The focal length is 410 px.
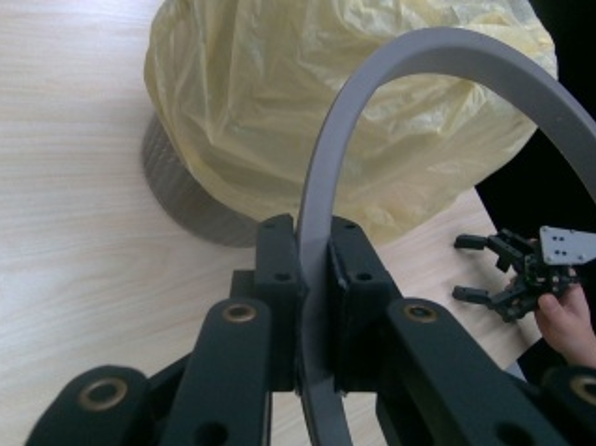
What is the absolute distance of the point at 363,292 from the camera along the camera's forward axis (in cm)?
7.7

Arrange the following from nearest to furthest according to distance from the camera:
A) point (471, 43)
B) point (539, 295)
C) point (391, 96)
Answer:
1. point (471, 43)
2. point (391, 96)
3. point (539, 295)

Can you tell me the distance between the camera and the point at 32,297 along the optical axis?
263 millimetres

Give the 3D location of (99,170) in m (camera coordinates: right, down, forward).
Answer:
(-0.165, -0.044, 0.326)

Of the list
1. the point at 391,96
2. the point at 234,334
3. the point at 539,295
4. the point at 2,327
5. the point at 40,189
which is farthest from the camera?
the point at 539,295

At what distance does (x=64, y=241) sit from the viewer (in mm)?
289

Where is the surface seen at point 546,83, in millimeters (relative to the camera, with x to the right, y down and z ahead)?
(100, -57, 171)

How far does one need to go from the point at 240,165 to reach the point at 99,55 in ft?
0.76

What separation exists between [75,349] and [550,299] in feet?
1.70

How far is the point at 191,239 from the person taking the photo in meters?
0.35

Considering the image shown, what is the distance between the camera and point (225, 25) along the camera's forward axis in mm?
208

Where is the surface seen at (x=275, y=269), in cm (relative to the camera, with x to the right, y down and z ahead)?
(-0.5, 0.9, 8.2)

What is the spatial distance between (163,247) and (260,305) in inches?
11.13

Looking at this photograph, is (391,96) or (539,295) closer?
(391,96)

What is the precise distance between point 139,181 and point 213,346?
12.32 inches

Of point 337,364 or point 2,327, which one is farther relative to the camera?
point 2,327

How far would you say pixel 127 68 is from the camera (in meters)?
0.38

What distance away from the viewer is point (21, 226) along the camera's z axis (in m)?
0.28

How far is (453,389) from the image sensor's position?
0.06 meters

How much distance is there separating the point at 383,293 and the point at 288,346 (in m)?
0.02

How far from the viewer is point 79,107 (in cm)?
33.6

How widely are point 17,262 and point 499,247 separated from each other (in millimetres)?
562

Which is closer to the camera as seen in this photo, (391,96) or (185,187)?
(391,96)
